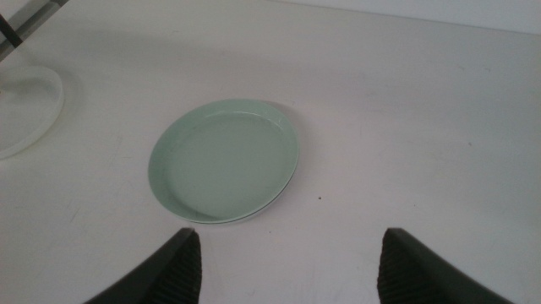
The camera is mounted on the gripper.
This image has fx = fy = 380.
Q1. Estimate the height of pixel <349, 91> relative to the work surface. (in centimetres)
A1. Roughly 0.0 centimetres.

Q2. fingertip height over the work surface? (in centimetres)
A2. Roughly 28.0 centimetres.

